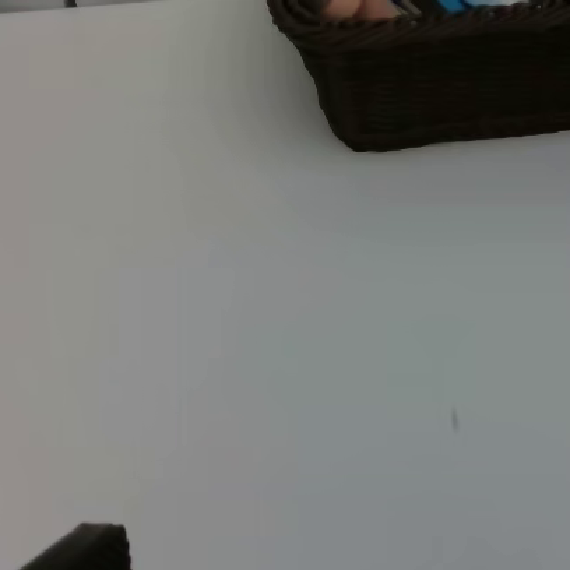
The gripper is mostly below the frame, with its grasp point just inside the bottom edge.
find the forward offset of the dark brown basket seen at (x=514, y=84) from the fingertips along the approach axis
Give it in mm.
349 mm
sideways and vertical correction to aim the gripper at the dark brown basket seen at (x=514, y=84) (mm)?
60 mm to the right, 25 mm up
